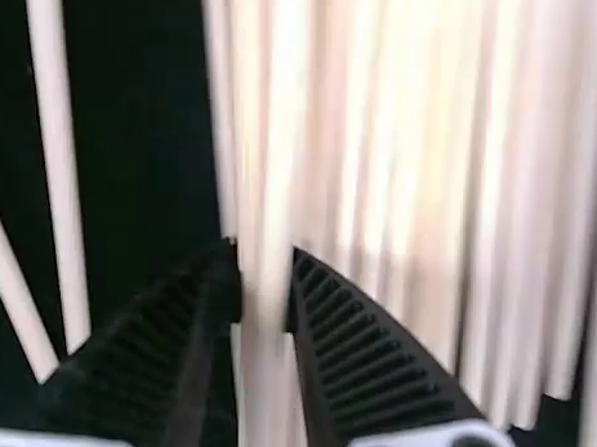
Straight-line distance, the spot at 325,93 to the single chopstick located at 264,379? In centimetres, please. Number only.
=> 6.7
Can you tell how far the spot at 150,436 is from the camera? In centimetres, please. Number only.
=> 8.4
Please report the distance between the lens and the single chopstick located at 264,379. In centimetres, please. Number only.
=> 13.8
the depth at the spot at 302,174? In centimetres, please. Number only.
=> 12.1
